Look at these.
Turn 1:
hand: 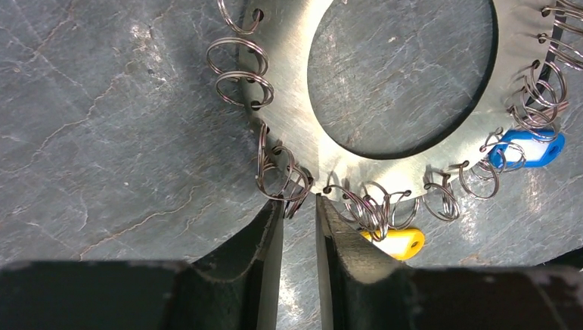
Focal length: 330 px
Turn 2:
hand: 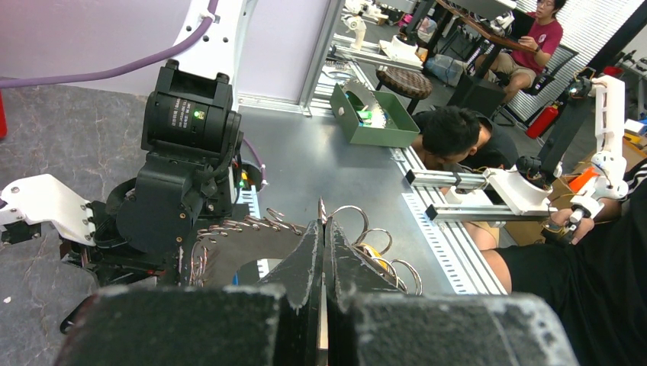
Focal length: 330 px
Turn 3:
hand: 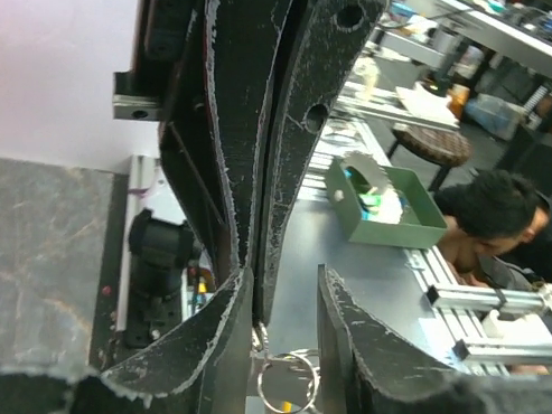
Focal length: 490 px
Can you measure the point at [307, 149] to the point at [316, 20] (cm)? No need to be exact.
4 cm
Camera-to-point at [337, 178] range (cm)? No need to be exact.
94 cm
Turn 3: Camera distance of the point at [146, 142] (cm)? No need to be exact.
85 cm
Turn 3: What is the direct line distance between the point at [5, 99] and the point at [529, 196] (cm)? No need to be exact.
119 cm
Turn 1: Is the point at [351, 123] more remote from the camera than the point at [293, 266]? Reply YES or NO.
NO
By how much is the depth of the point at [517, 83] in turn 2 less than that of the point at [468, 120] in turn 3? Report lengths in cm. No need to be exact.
79 cm
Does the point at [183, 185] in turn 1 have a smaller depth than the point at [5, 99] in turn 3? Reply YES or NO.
YES
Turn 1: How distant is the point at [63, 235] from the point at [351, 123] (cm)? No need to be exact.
14 cm
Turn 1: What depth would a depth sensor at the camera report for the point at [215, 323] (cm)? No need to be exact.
4 cm
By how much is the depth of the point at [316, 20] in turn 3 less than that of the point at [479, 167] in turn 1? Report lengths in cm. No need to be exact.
5 cm
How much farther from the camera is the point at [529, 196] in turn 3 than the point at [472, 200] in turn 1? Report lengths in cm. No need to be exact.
105 cm
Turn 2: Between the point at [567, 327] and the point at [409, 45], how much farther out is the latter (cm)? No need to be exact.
64 cm
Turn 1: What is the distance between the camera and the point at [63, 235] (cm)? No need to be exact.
15 cm
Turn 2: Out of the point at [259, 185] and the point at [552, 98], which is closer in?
the point at [259, 185]
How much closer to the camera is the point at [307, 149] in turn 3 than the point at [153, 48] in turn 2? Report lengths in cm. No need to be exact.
54 cm
